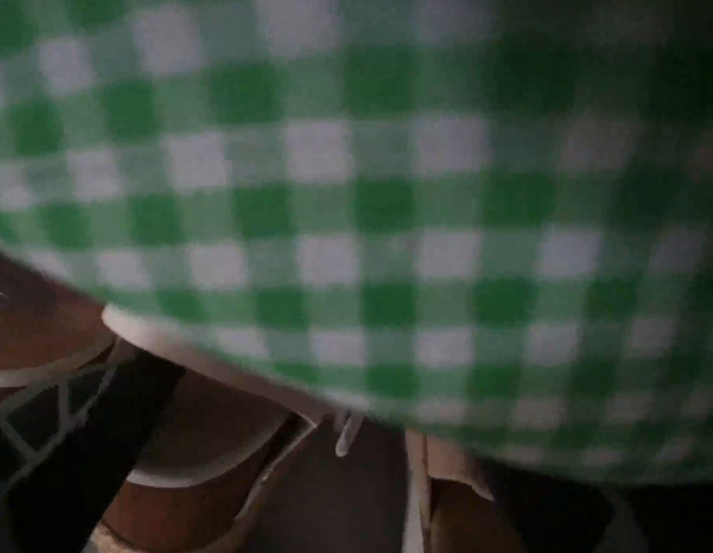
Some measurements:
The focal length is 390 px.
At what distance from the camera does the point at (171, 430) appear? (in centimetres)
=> 10.1 centimetres.
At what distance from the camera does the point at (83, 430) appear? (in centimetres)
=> 6.6 centimetres.
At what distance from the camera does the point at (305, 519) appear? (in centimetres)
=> 15.3 centimetres.
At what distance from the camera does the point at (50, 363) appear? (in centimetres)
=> 11.3 centimetres.
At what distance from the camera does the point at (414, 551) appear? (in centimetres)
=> 12.2 centimetres.
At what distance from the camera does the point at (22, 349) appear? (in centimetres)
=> 11.4 centimetres.
